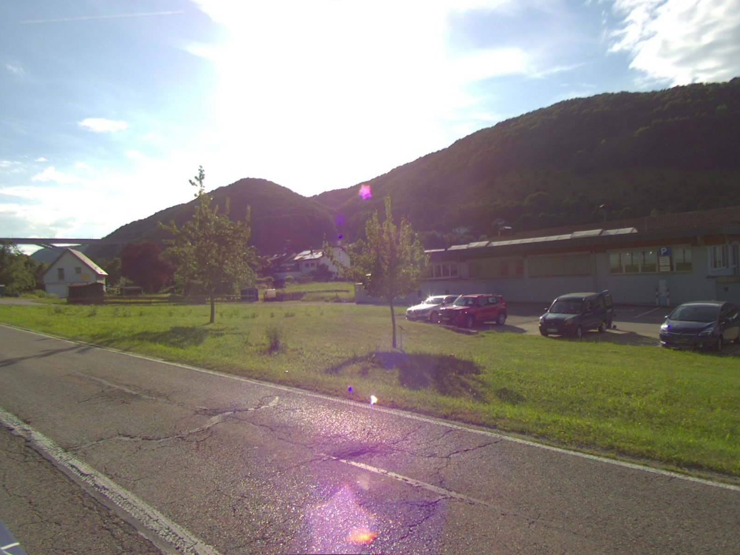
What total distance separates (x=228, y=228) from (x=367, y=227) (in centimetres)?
913

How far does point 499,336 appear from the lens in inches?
822

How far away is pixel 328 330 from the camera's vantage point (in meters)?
19.1

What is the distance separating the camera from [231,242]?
20.1 meters

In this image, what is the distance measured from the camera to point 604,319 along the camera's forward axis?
21667 mm

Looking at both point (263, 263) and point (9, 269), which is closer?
point (263, 263)

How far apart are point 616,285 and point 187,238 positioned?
28693 millimetres

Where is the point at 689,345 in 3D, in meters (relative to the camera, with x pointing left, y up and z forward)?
(-10.59, -2.20, 16.14)

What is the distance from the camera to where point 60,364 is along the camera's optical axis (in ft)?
26.5

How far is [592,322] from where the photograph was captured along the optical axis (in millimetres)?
20851

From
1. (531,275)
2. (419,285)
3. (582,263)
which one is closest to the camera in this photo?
(419,285)

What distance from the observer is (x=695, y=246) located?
29980mm

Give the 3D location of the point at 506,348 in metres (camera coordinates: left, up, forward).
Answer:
(-4.85, -2.49, 16.90)

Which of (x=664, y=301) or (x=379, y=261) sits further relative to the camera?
(x=664, y=301)

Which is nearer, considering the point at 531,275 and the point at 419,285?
the point at 419,285

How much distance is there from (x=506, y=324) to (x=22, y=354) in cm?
2268

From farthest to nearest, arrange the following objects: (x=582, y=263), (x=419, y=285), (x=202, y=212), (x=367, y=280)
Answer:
(x=582, y=263), (x=202, y=212), (x=367, y=280), (x=419, y=285)

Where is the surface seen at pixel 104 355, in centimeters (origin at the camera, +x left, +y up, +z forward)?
(552, -157, 925)

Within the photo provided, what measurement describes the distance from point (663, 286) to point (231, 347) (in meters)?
29.0

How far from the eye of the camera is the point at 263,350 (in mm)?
11745

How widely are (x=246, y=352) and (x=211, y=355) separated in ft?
2.74

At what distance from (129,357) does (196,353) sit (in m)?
1.74

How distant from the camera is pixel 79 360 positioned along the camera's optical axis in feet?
28.0
